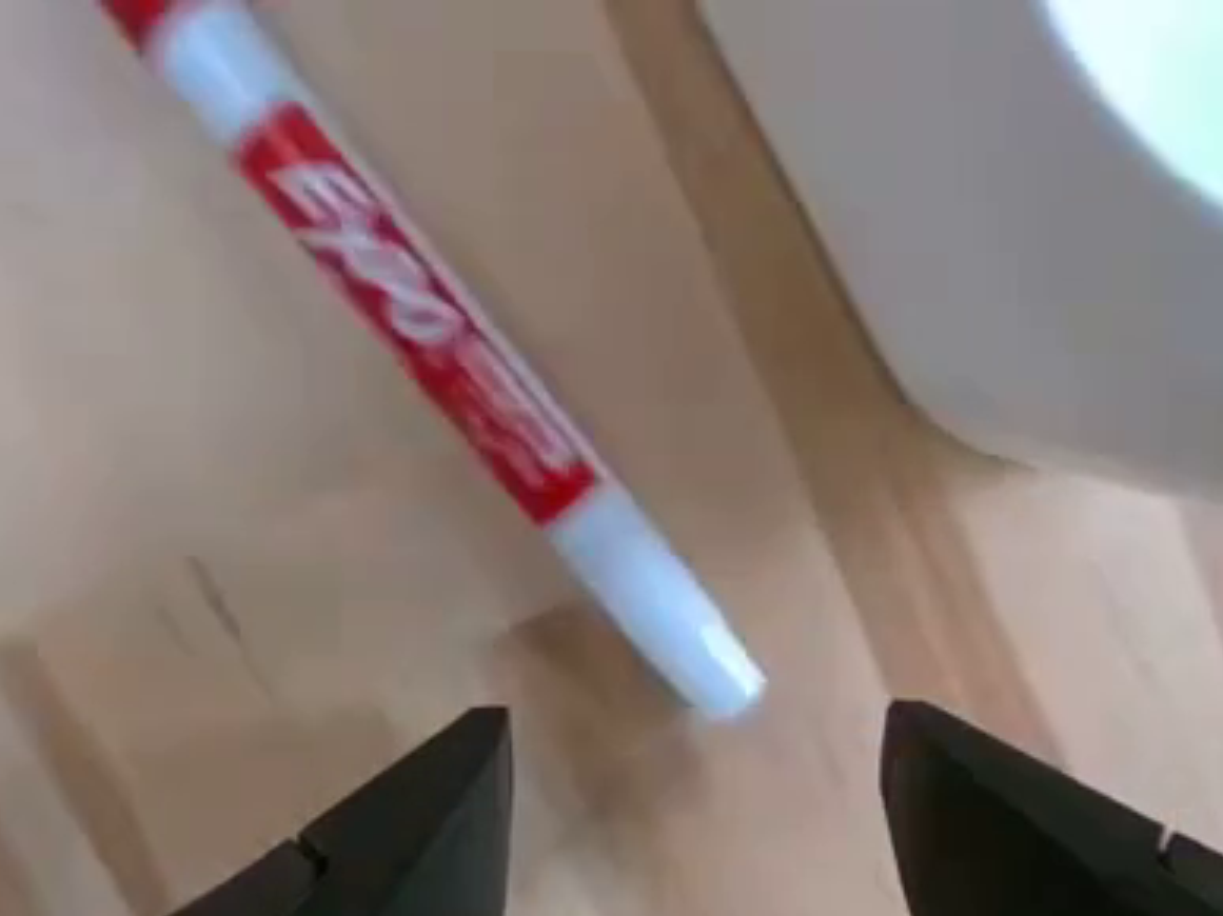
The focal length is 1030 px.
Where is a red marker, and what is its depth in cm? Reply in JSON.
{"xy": [412, 326], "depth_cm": 10.9}
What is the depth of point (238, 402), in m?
0.11
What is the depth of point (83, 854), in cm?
11.4
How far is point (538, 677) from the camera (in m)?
0.12
